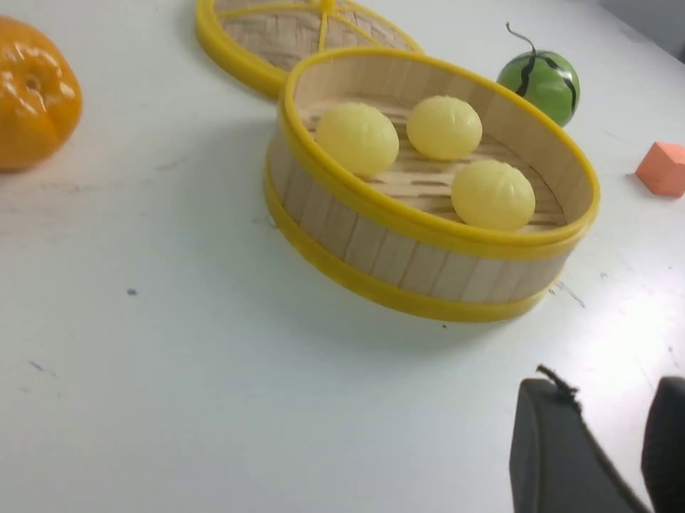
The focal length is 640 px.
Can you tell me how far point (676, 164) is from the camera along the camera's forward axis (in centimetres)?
57.2

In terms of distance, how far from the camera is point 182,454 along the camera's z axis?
0.280 m

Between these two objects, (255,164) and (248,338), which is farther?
(255,164)

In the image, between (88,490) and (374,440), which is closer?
(88,490)

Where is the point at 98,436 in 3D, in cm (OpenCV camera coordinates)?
(-10.4, 7.7, 27.7)

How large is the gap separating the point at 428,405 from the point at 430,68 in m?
0.264

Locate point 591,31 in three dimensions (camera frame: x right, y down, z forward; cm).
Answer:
(38.6, -34.9, 100.1)

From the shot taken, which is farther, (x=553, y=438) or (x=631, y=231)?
(x=631, y=231)

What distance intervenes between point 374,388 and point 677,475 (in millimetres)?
240

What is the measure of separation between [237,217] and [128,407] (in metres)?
0.152

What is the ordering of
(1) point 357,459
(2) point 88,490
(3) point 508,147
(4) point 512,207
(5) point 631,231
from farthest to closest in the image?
(5) point 631,231 → (3) point 508,147 → (4) point 512,207 → (1) point 357,459 → (2) point 88,490

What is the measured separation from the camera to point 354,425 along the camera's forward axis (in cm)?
31.6

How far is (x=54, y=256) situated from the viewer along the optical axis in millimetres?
343

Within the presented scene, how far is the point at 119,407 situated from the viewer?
290 mm

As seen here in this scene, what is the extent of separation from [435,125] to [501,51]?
0.424 m

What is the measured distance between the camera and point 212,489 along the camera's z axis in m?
0.272

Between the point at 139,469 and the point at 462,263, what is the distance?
0.641 feet

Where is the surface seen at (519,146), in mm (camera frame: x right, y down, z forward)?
(136, -85, 494)

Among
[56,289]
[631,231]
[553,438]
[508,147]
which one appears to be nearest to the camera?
[553,438]

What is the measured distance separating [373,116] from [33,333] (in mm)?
234

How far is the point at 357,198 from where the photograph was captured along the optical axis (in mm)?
353

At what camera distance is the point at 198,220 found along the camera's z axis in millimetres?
396

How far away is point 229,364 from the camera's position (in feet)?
1.058
